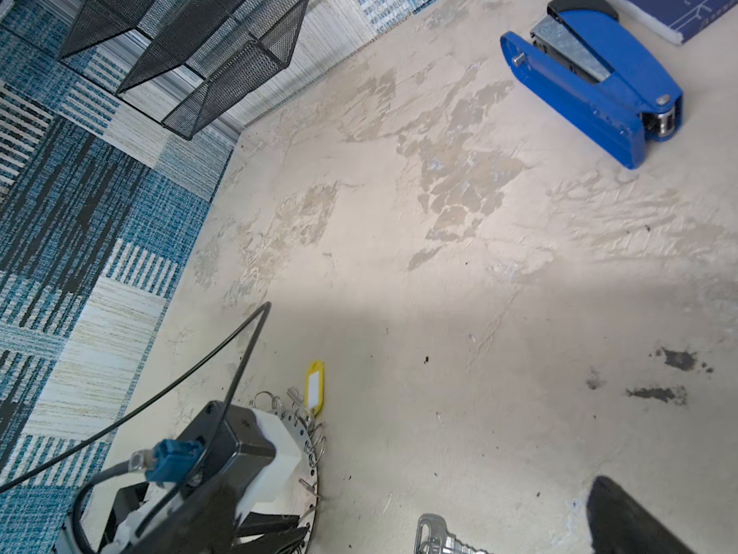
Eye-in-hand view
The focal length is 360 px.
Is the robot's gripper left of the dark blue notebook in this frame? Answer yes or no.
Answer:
yes
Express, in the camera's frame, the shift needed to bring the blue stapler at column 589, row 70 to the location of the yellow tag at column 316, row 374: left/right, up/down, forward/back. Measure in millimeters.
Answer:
199 mm to the left, 201 mm down, 97 mm forward
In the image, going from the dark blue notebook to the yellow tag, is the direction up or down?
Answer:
down
